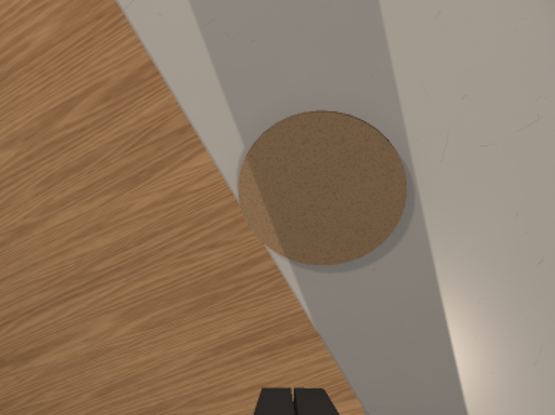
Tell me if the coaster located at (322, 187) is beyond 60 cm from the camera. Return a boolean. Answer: false
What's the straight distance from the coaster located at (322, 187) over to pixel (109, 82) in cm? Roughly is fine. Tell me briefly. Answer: A string stretched from the coaster located at (322, 187) to pixel (109, 82) would measure 96 cm.
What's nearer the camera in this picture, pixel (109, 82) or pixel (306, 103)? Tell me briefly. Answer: Out of pixel (109, 82) and pixel (306, 103), closest to the camera is pixel (306, 103).
